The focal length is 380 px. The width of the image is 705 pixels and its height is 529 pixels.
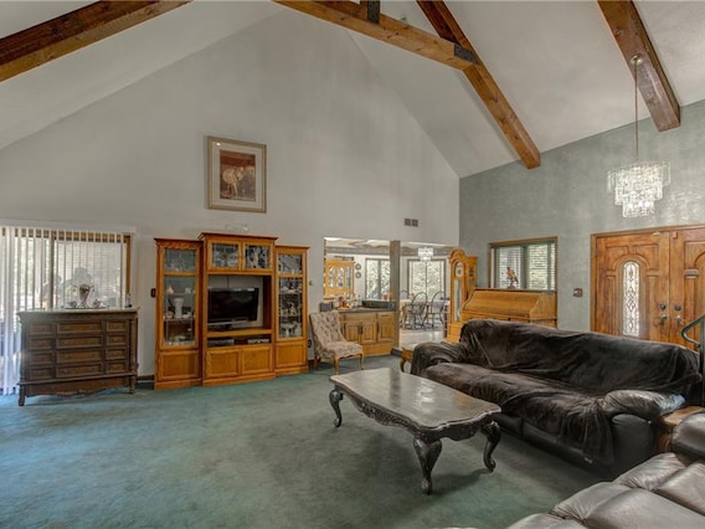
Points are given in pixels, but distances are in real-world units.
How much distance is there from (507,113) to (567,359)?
154 inches

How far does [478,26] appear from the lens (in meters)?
5.14

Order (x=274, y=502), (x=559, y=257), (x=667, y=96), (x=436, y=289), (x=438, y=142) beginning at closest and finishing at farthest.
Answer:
(x=274, y=502), (x=667, y=96), (x=559, y=257), (x=438, y=142), (x=436, y=289)

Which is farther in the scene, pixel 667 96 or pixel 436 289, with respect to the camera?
pixel 436 289

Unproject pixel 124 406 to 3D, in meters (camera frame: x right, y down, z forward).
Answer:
(-2.54, 1.58, 4.25)

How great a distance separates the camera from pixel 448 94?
6.47m

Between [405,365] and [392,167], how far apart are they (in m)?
3.57

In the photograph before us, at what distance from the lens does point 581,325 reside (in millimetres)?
5716

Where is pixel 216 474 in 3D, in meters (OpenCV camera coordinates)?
(-1.00, 1.55, 2.81)

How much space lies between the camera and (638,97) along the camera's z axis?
478 centimetres

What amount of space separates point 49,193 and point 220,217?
80.6 inches

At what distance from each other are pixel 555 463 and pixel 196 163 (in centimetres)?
554

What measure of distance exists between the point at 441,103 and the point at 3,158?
20.7 feet

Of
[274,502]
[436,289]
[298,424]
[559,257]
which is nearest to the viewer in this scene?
[274,502]

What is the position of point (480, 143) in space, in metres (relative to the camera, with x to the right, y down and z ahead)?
(2.32, -2.19, 6.89)

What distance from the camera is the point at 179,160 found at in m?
5.43

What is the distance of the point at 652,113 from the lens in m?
4.71

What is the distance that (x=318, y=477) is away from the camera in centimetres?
277

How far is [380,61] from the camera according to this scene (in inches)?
266

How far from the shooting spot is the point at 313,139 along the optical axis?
636 cm

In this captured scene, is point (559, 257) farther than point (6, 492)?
Yes

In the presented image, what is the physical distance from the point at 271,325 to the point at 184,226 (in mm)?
1894
